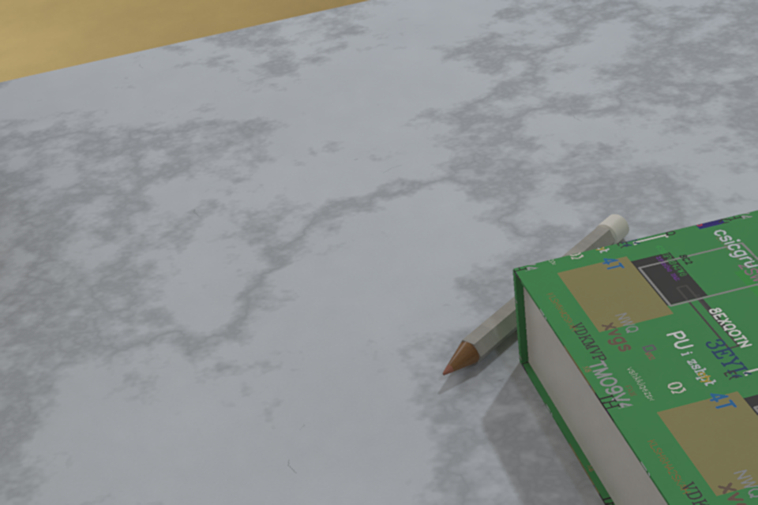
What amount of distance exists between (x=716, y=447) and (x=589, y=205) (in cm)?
16.9

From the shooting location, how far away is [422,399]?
36.2cm

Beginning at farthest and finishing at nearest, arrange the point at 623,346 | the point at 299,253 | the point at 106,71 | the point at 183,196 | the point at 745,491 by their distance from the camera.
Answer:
the point at 106,71 > the point at 183,196 > the point at 299,253 > the point at 623,346 > the point at 745,491

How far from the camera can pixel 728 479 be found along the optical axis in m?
0.274

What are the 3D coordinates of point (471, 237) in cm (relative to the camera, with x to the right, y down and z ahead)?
(3.1, -0.5, 43.3)

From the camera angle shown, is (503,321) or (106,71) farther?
(106,71)

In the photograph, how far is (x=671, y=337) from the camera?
319 mm

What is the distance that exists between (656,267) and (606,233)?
6.6 cm

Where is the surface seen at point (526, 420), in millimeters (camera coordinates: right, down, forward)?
(40, 46, 349)

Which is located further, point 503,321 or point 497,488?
point 503,321

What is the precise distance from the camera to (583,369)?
12.28 inches

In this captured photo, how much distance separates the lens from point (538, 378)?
0.362m

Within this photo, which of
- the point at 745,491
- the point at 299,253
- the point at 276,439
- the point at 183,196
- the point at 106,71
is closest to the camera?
the point at 745,491

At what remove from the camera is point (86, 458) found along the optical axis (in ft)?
1.172

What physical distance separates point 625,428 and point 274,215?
7.93 inches

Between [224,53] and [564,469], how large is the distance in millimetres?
328

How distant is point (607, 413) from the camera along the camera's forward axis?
29.8 centimetres

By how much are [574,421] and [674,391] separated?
0.135ft

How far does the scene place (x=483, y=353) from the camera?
1.212 feet

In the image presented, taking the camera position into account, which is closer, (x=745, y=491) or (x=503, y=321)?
(x=745, y=491)

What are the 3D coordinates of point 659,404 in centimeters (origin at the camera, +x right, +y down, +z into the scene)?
(6.5, 3.5, 29.8)

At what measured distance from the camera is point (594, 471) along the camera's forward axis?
0.327 metres

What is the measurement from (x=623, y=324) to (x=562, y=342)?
17 millimetres
